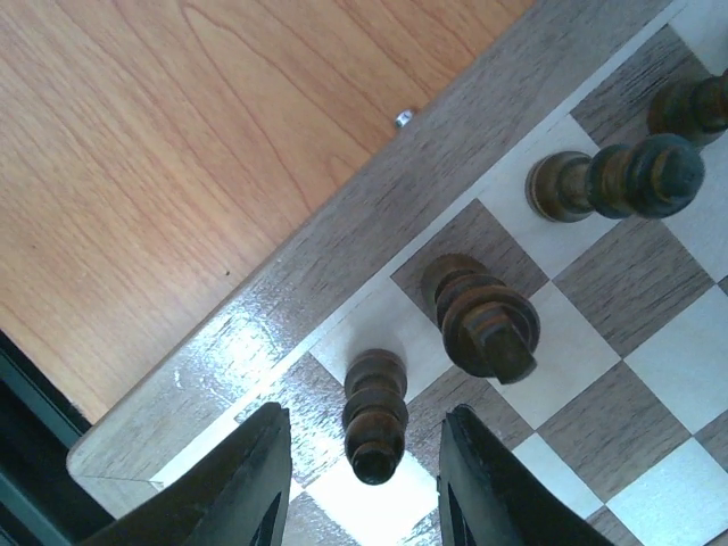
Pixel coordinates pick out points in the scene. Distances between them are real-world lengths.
The distance separating point (126, 238) and point (380, 451) is roughly 11.3 cm.
The distance separating point (438, 288) and point (283, 439) is roughly 4.8 cm.
Measured point to point, point (642, 197) and point (72, 213) are 16.0 cm apart.
Seen from the camera, point (126, 238) lies at a depth of 14.7 cm.
Seen from the camera, of point (72, 213) and point (642, 197) the further one is point (72, 213).
The z-distance from the camera to point (438, 288) is 10.5 cm.
The scene depth at point (283, 439) is 8.4 cm.
